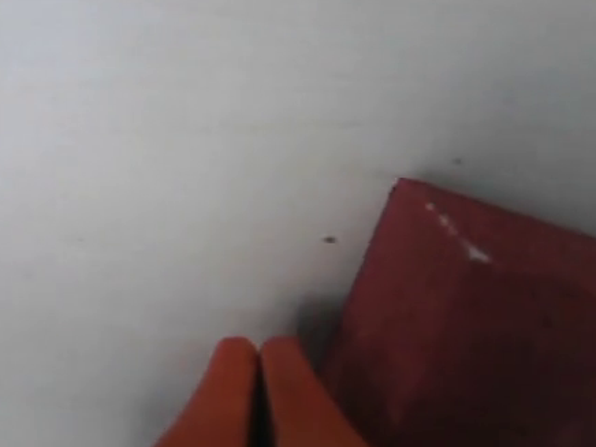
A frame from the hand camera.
- range to the dark red brick near (513, 368) (mm): 101
- measured depth of the surface at (142, 115) (mm): 131
- the surface at (334, 92) z distance from camera (mm): 136
- Euclidean the dark red brick near (513, 368)–the surface at (341, 425) (mm): 29
- the surface at (446, 369) → the surface at (357, 283) length (mm): 41
- depth of the surface at (341, 425) (mm): 87
